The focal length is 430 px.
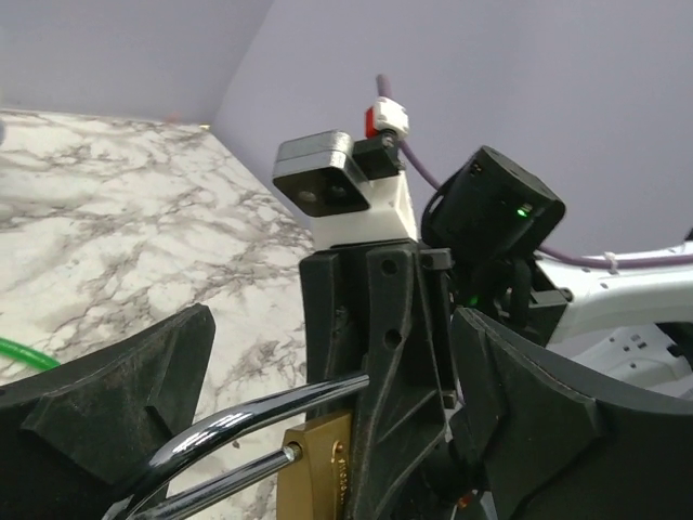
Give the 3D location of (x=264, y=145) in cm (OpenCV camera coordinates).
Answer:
(-18.4, -25.7, 91.3)

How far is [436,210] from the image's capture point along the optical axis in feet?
0.919

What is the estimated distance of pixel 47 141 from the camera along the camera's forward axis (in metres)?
0.599

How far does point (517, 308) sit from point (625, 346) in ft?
0.757

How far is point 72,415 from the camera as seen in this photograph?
7.6 centimetres

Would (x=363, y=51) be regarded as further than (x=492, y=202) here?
Yes

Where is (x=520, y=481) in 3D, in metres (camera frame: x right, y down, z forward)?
(0.038, 0.048, 0.094)

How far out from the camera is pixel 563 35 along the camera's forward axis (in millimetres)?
649

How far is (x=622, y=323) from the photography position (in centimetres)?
35.4

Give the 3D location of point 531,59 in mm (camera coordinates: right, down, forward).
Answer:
(290, -330, 674)

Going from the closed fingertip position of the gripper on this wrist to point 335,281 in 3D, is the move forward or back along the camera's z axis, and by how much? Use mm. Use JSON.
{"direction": "forward", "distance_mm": 65}

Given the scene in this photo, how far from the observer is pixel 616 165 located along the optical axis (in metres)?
0.658

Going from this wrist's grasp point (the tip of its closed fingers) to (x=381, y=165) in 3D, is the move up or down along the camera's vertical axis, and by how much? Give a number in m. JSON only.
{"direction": "up", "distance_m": 0.068}

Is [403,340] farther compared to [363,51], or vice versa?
[363,51]

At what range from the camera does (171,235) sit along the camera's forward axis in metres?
0.613

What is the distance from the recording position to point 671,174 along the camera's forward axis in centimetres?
63.1

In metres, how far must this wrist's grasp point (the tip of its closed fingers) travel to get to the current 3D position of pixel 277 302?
0.511

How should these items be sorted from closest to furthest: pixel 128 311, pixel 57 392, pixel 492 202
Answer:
pixel 57 392 → pixel 492 202 → pixel 128 311

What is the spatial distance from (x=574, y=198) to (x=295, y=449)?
2.255 feet

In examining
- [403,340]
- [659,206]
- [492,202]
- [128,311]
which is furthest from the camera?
[659,206]

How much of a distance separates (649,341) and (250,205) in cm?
65.3

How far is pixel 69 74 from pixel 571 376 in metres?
0.791

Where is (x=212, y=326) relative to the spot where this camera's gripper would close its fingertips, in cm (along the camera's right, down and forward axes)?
(-4.4, 0.4, 0.9)

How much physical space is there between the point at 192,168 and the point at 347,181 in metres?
0.655

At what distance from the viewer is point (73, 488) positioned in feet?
0.251

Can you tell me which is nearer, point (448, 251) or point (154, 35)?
point (448, 251)

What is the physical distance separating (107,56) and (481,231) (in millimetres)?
685
